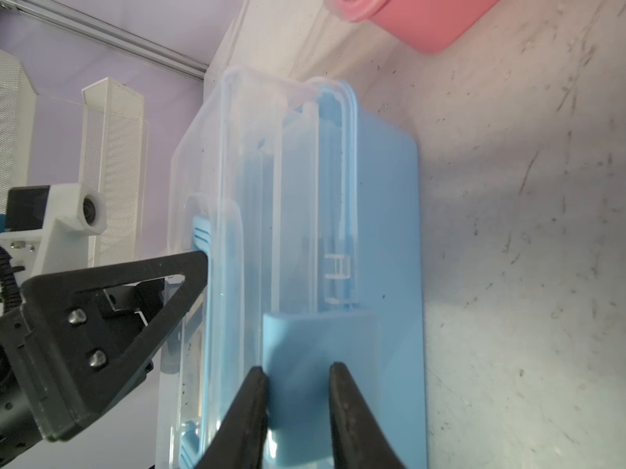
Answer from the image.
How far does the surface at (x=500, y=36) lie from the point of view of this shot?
5.8 inches
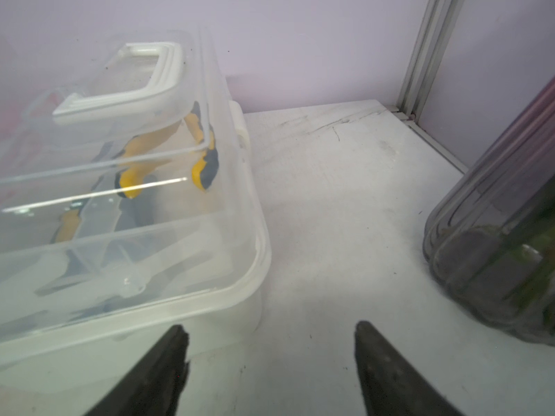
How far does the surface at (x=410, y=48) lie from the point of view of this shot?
16.1 inches
